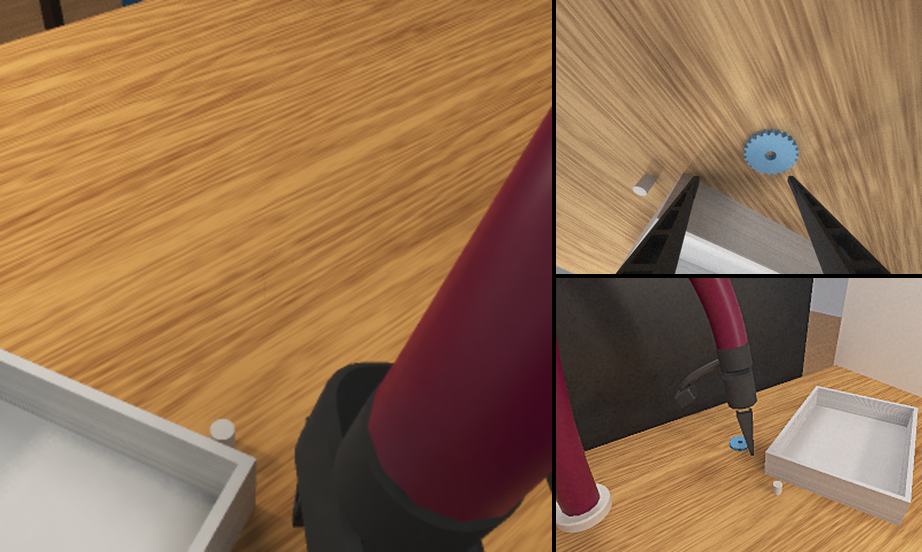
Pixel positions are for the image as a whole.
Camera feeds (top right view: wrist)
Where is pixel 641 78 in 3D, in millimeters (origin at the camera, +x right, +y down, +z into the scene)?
(-81, -48, 134)

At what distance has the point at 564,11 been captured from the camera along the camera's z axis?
0.115m

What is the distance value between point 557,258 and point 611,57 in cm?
66.1

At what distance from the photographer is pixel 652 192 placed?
8.66 inches

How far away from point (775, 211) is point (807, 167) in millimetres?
83

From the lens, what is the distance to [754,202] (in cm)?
20.3

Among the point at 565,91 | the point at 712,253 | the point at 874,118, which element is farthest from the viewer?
the point at 712,253

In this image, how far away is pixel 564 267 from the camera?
497 mm

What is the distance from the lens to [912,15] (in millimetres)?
92

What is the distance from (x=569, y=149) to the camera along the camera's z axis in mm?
196

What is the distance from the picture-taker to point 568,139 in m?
0.186

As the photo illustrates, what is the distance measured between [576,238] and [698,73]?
47.4cm

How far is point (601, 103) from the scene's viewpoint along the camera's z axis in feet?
0.502

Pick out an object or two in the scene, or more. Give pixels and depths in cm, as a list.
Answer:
- bin (734, 239): 17.1 cm
- cap (644, 184): 18.8 cm
- gear (775, 144): 14.3 cm

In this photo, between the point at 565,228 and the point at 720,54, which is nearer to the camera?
the point at 720,54

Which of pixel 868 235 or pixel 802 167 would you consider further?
pixel 868 235

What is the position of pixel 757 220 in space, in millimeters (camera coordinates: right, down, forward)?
(23, 105, 205)

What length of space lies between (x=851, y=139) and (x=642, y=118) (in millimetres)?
190
